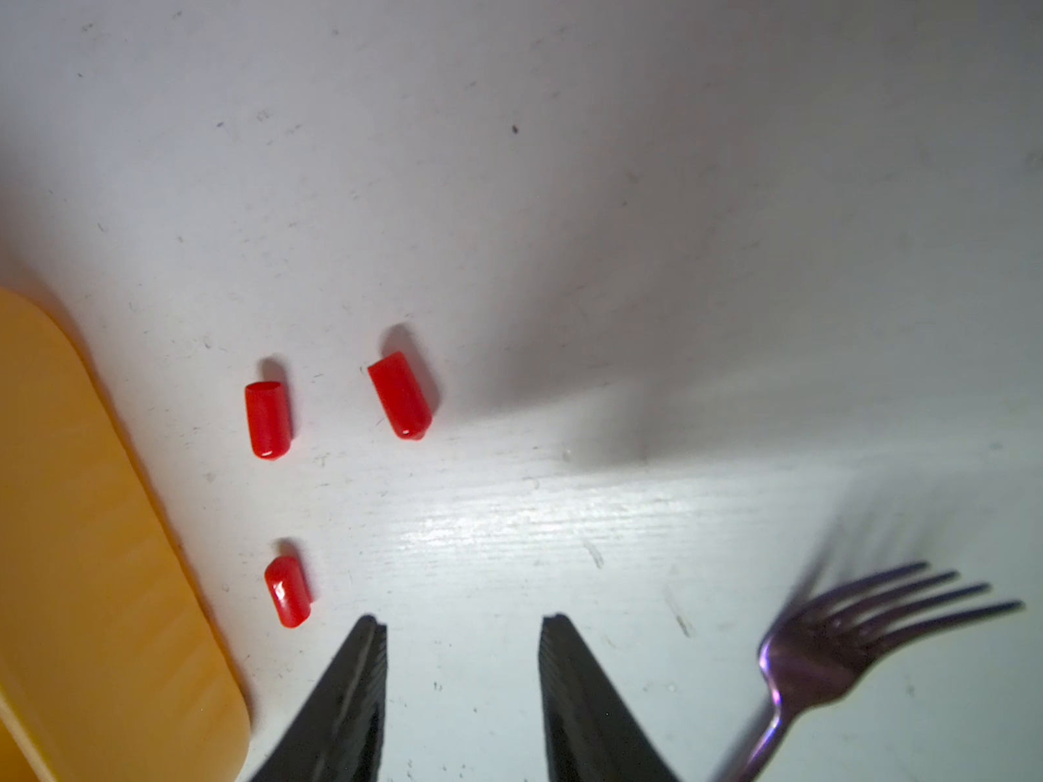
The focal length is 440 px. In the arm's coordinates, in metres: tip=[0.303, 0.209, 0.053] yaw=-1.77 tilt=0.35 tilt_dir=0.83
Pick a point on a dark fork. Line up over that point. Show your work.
Dark fork: pixel (847, 629)
Where the gripper would land: (501, 522)
Offset right in the picture ≈ 0.091 m
Offset up in the picture ≈ -0.012 m
Picture right, in the arm's axes = (cos(yaw), sin(yaw)) = (cos(-1.77), sin(-1.77)) = (-0.198, -0.980)
Picture up, in the arm's axes = (-sin(yaw), cos(yaw)) = (0.980, -0.198)
Move = offset right × picture right + offset up × picture up = 0.091 × (-0.198, -0.980) + (-0.012) × (0.980, -0.198) = (-0.030, -0.087) m
Goal = tip + move = (0.303, 0.209) + (-0.030, -0.087) = (0.273, 0.122) m
Distance to move = √((-0.030)² + (-0.087)²) = 0.092 m
Lined up before the move (within 0.02 m)? 0.092 ≥ 0.02, so no
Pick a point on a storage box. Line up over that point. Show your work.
Storage box: pixel (32, 508)
Where the gripper would land: (501, 522)
Offset right in the picture ≈ -0.137 m
Offset up in the picture ≈ 0.004 m
Picture right, in the arm's axes = (cos(yaw), sin(yaw)) = (cos(-1.77), sin(-1.77)) = (-0.198, -0.980)
Picture up, in the arm's axes = (-sin(yaw), cos(yaw)) = (0.980, -0.198)
Move = offset right × picture right + offset up × picture up = -0.137 × (-0.198, -0.980) + 0.004 × (0.980, -0.198) = (0.031, 0.133) m
Goal = tip + move = (0.303, 0.209) + (0.031, 0.133) = (0.334, 0.342) m
Distance to move = √(0.031² + 0.133²) = 0.137 m
Lined up before the move (within 0.02 m)? 0.137 ≥ 0.02, so no
